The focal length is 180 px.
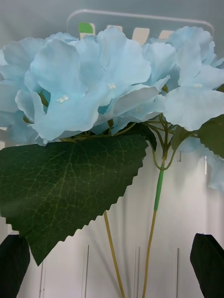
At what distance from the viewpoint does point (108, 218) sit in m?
0.216

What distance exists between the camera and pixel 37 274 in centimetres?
20.6

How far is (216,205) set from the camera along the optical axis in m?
0.226

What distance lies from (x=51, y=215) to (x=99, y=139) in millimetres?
52

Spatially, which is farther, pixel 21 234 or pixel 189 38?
pixel 189 38

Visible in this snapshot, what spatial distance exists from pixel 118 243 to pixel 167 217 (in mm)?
67

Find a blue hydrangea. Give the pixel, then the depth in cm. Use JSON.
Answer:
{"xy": [107, 88], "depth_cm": 9.7}

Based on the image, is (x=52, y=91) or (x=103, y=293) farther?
(x=103, y=293)

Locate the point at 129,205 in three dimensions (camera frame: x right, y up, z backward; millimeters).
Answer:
(22, -67, -219)

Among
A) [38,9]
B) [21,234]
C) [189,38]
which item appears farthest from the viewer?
[38,9]

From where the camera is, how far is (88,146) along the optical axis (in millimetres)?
109

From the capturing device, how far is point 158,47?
0.114 meters

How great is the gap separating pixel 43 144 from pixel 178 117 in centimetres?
8.6

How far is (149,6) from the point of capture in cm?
14.5

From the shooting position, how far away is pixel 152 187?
0.223 m

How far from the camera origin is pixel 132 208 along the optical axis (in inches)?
8.62

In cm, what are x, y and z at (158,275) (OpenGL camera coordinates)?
(5.5, -14.9, -21.2)

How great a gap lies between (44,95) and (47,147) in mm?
32
